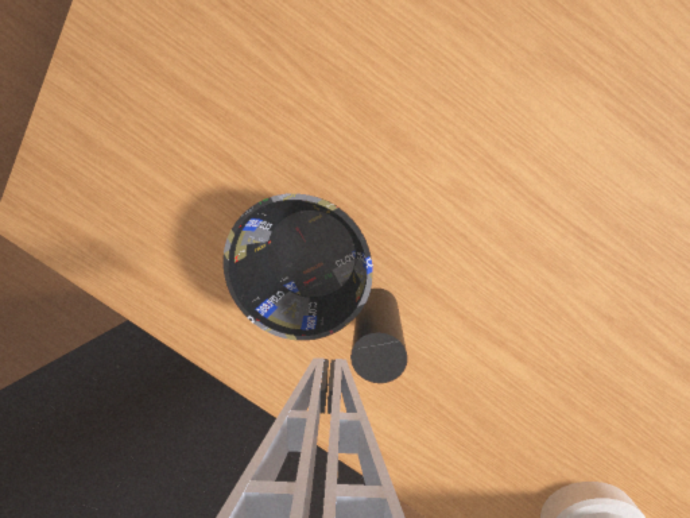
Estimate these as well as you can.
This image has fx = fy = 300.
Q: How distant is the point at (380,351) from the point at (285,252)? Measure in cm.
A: 12.3
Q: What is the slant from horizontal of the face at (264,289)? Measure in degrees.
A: 75
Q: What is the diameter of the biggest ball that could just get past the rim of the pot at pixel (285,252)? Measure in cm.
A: 10.0
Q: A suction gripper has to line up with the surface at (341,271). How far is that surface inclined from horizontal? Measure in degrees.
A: 1
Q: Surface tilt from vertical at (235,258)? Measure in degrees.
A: 8
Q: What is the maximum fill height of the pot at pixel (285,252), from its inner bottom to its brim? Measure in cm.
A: 5.2
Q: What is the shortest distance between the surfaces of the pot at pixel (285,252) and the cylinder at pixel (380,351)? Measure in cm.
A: 0.5
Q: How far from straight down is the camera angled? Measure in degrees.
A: 15
